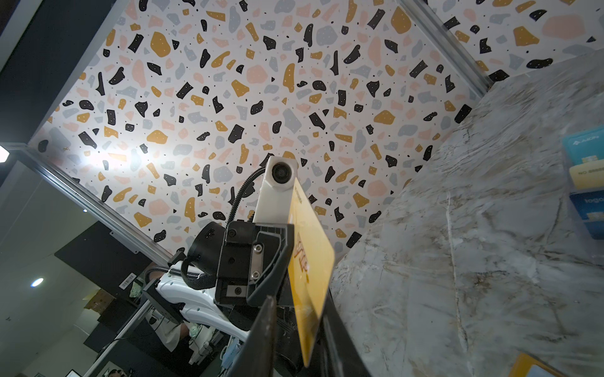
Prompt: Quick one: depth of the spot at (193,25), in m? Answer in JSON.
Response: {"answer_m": 0.616}

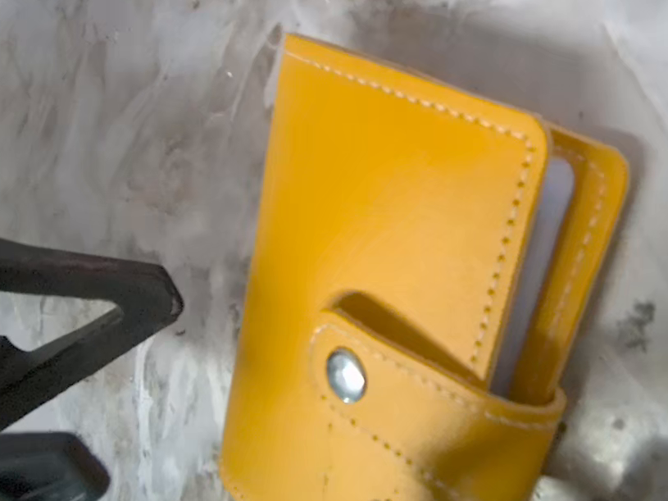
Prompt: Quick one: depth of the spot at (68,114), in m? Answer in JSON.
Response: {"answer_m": 0.266}

